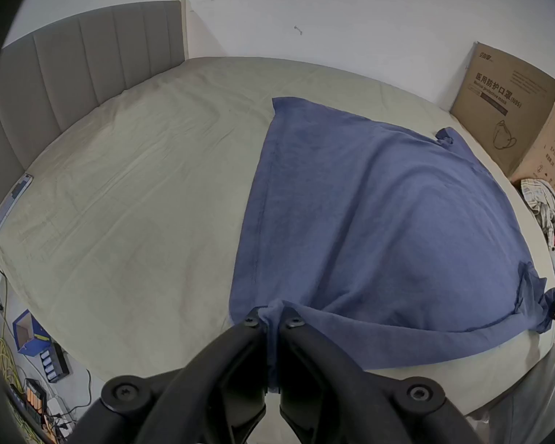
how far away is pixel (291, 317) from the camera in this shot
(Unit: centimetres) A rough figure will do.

Estimated at 9 centimetres.

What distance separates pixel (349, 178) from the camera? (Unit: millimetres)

About 269 millimetres.

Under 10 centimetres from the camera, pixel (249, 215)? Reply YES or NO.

NO

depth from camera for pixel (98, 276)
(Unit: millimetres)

Maybe 151 millimetres.

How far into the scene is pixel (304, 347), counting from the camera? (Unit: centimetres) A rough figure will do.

7 centimetres from the camera.

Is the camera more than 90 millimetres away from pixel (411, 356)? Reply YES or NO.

YES

